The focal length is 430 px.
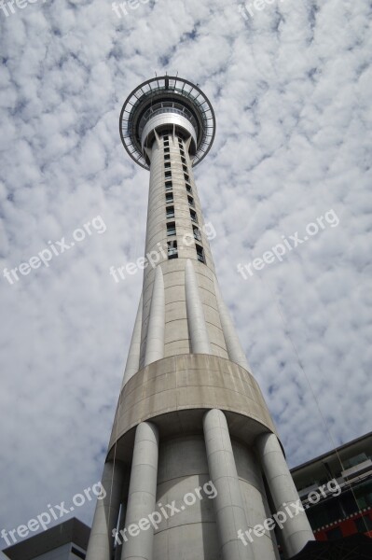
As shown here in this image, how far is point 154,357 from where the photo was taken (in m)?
28.5

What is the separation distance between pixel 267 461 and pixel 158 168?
37.4m

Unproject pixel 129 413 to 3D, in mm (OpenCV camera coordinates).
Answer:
(-3383, 7904, 25656)

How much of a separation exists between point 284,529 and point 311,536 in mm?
1272

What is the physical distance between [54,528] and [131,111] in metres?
55.0

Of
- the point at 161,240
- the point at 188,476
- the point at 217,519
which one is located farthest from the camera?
the point at 161,240

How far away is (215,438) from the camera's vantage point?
22.5 m

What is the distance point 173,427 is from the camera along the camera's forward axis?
25.1m

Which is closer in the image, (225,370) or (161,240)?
(225,370)

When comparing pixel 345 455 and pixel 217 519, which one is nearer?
pixel 217 519

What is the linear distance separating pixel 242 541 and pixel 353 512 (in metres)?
27.1

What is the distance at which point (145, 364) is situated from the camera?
92.7 feet

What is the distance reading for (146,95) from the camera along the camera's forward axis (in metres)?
64.2

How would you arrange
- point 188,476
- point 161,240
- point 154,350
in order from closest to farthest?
1. point 188,476
2. point 154,350
3. point 161,240

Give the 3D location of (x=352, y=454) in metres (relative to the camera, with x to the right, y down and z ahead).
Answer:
(18.04, 18.80, 46.62)

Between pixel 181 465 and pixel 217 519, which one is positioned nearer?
pixel 217 519

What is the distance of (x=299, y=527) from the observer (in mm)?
20672

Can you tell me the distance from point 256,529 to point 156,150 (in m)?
46.2

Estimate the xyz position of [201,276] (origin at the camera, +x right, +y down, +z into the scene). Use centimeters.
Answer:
(136, -28, 3694)

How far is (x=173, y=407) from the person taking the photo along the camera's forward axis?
24109 mm

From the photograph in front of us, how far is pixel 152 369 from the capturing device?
88.7 ft

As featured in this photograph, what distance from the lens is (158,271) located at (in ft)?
122

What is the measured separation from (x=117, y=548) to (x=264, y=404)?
38.5 ft
